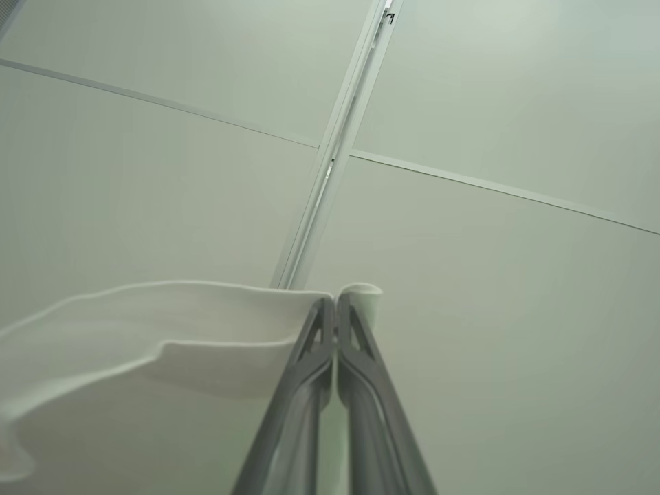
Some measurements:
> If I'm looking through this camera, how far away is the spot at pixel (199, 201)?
Its depth is about 787 mm.
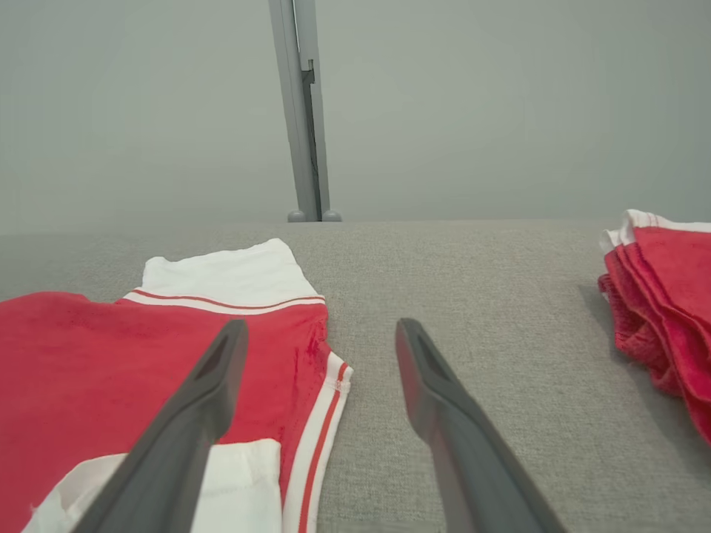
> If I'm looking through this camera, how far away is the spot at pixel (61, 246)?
Its depth is about 405 mm.
